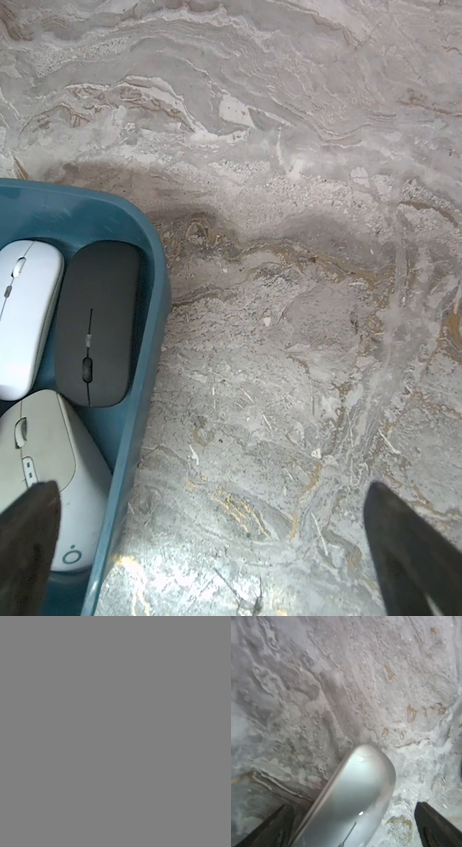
**Question:** What's the depth of the silver mouse at (352, 791) in this frame? Roughly is fine.
**Answer:** approximately 4 inches

